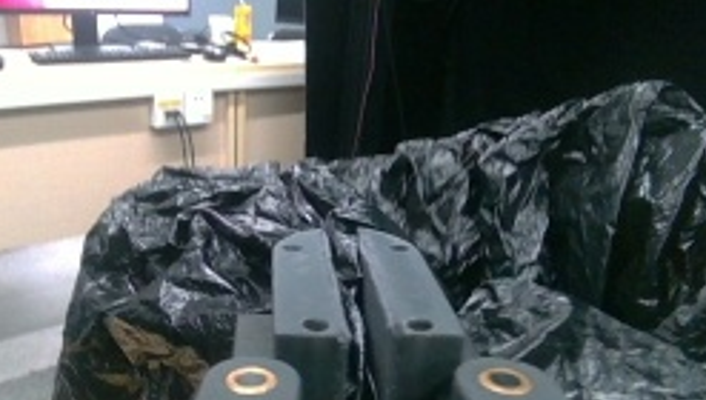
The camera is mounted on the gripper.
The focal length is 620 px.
<question>the depth at the spot at (x=450, y=27)? Use a full sentence.</question>
<answer>The photo places the spot at (x=450, y=27) at a depth of 1.63 metres.</answer>
<question>Please tell me the depth of the spot at (x=435, y=50) as seen from the camera. Use a full sentence.</question>
<answer>From the lens, the spot at (x=435, y=50) is about 1.63 metres away.</answer>
<question>What is the Euclidean distance between the spot at (x=124, y=35) and the spot at (x=4, y=198)? Use a full sentence.</question>
<answer>The straight-line distance between the spot at (x=124, y=35) and the spot at (x=4, y=198) is 0.76 metres.</answer>
<question>Order the spot at (x=121, y=84) and the spot at (x=124, y=35) by distance to the camera: which is closest? Use a full sentence.</question>
<answer>In the comparison between the spot at (x=121, y=84) and the spot at (x=124, y=35), the closer to the camera is the spot at (x=121, y=84).</answer>
